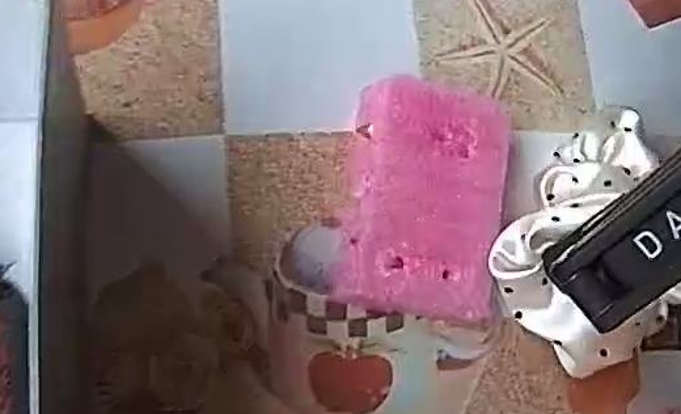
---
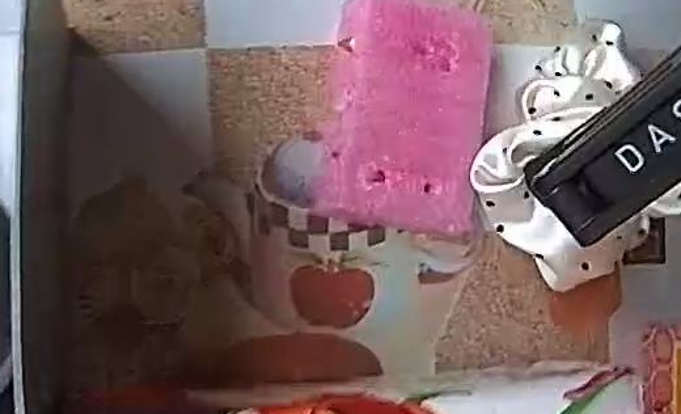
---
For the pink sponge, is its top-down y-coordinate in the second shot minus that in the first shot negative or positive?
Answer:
negative
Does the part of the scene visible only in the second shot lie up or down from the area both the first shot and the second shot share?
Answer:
down
